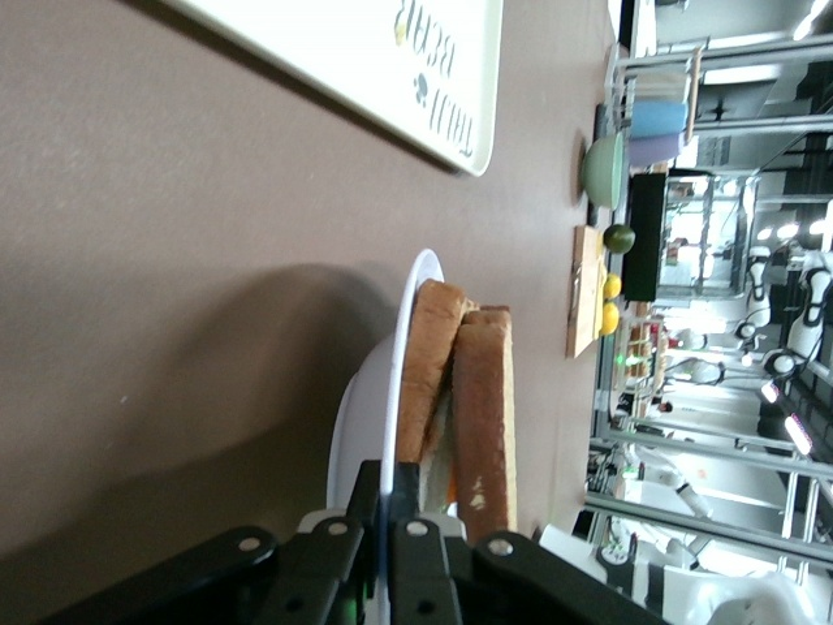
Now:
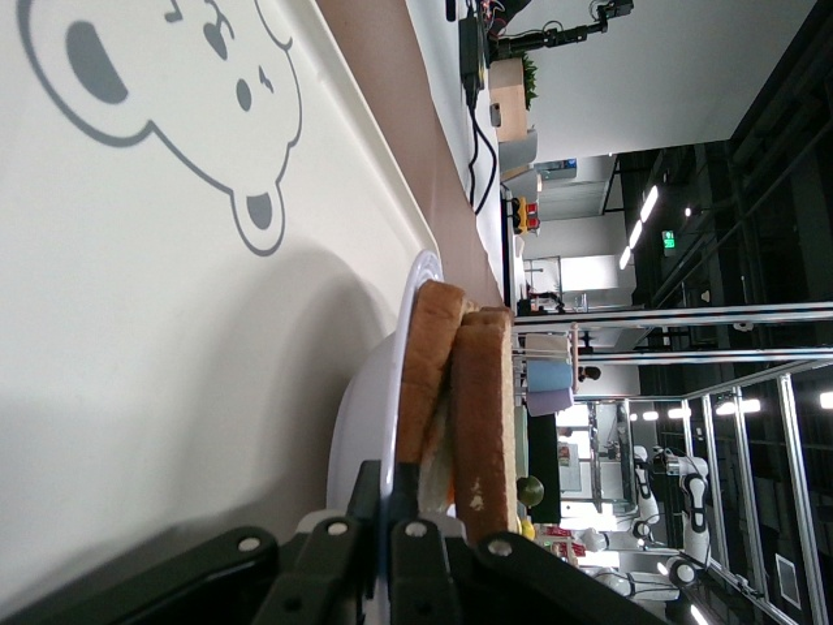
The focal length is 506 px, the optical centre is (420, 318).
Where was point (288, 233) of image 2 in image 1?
out of view
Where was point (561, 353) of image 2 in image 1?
[677, 91]
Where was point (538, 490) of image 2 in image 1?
[628, 237]
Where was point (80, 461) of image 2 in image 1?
out of view
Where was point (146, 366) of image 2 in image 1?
out of view
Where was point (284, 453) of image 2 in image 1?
out of view
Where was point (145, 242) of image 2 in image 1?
out of view
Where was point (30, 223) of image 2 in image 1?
out of view
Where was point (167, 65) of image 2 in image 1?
out of view
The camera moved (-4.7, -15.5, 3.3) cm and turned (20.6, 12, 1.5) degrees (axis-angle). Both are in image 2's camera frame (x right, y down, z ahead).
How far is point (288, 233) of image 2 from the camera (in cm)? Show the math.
Same point in image 1: out of view, so can't triangulate
Estimated depth ≈ 19.9 cm
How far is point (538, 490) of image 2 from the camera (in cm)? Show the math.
Same point in image 1: (628, 237)
Lens distortion: small
Without the rotation = (628, 237) rotated by (-20.6, -12, -1.5) degrees = (513, 417)
Shift in y = 417 - 490 = -73 px
Pixels from centre = 417 - 318 = 99 px
Depth = (focal length · move down - pixels from centre · move ahead) / shift = (506 · (-15.5) - 99 · 3.3) / (-73) = (-7843 - 326.7) / (-73) = -8169.7 / (-73) = 111.9 cm
